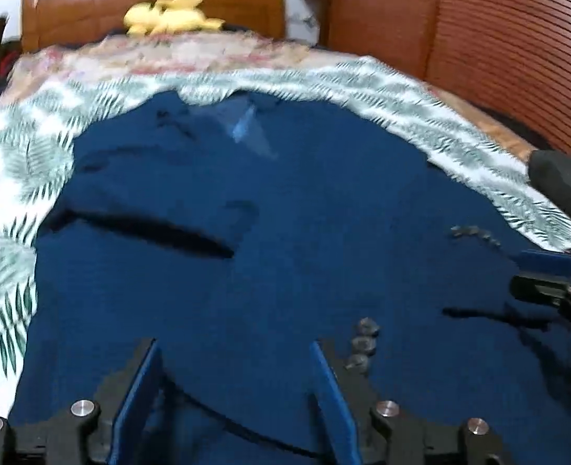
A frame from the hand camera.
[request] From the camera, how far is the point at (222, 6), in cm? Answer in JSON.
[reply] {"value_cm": 138.6}
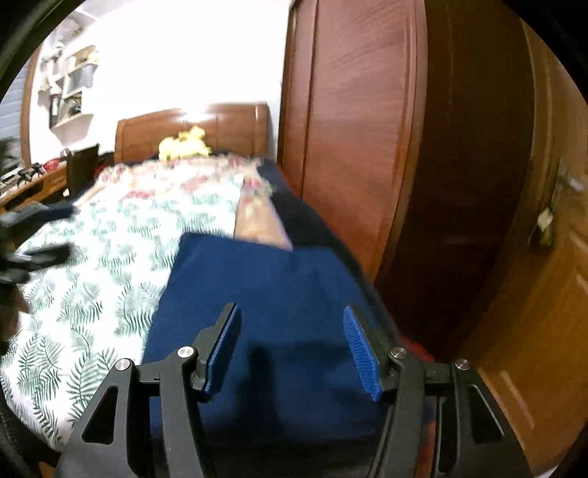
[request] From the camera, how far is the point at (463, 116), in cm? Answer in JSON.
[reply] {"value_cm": 38.5}
